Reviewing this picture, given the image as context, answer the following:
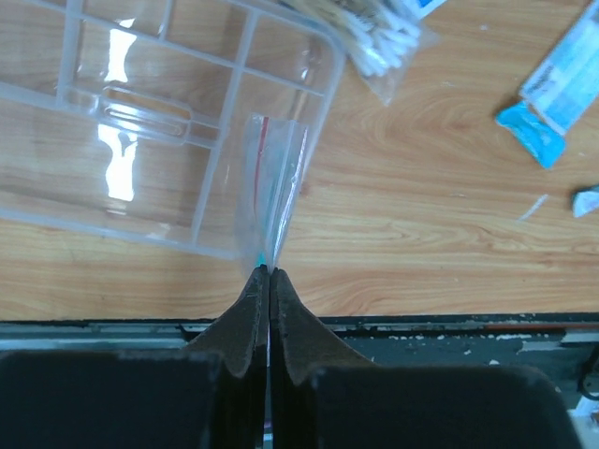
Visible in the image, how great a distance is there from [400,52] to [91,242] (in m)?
0.24

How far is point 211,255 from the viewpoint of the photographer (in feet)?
0.97

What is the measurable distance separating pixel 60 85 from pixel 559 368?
55.1 cm

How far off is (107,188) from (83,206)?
20 millimetres

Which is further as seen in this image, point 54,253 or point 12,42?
point 54,253

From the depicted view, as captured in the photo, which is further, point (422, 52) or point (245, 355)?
point (422, 52)

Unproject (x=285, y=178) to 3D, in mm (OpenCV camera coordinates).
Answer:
(-5, -17, 149)

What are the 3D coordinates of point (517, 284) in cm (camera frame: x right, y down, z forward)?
(20.5, 5.7, 39.3)

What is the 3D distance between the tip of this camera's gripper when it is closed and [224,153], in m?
0.14

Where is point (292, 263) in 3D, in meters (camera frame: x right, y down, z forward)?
(-0.006, 0.031, 0.319)

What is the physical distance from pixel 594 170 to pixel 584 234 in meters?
0.06

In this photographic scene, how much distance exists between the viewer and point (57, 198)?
0.25m

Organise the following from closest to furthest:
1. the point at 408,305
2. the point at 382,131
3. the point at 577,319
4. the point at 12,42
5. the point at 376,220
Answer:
1. the point at 12,42
2. the point at 382,131
3. the point at 376,220
4. the point at 408,305
5. the point at 577,319

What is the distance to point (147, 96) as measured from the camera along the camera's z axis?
0.24 metres

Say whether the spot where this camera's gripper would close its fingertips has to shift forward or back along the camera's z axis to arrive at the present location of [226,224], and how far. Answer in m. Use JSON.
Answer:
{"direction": "forward", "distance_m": 0.142}

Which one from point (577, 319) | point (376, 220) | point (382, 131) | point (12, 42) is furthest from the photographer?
point (577, 319)

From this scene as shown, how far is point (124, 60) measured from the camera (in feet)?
0.75

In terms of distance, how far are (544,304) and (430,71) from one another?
0.907 feet

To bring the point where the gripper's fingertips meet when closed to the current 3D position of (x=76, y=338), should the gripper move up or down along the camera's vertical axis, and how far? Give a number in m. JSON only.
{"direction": "down", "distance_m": 0.069}

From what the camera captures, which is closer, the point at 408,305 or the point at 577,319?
the point at 408,305

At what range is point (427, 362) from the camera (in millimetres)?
413

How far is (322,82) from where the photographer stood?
0.26 meters

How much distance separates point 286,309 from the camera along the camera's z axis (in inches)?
3.97

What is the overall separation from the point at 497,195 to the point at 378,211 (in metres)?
0.10

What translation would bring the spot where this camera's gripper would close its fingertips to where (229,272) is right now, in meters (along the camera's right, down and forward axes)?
(-0.043, 0.018, 0.160)

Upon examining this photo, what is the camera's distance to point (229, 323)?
0.302ft

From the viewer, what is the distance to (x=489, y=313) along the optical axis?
1.320 ft
